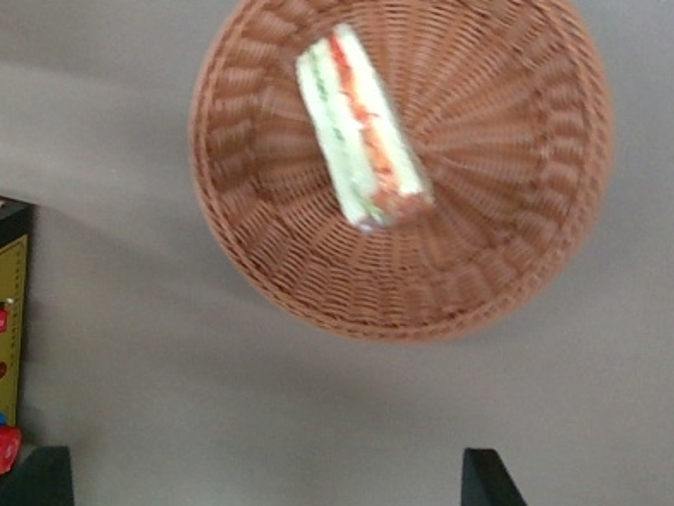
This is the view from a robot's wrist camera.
* **farther item, the sandwich vs the spot at (460, 177):** the spot at (460, 177)
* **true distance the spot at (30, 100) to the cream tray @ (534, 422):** no cream tray in view
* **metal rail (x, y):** not in this picture
* **pixel of the basket:** (506, 237)
